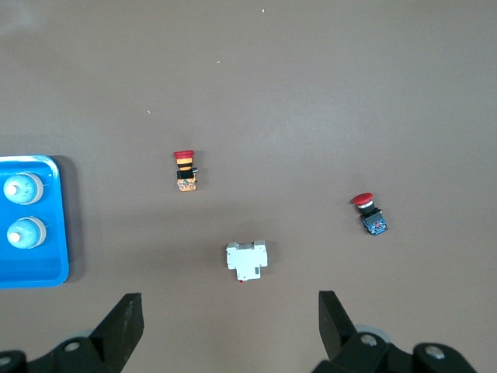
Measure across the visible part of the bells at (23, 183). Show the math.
True span: about 6.2 cm
Opposite edges: (23, 172), (23, 204)
Span in the image = 204 - 172 = 32 px
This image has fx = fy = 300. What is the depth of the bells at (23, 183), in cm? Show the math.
Depth = focal length * true span / span in the image = 300 * 6.2 / 32 = 58.1 cm
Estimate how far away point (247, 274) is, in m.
0.581
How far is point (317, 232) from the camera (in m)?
0.605
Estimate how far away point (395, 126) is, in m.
0.581
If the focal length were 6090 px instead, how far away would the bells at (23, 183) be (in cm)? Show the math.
Depth = focal length * true span / span in the image = 6090 * 6.2 / 32 = 1179.9 cm
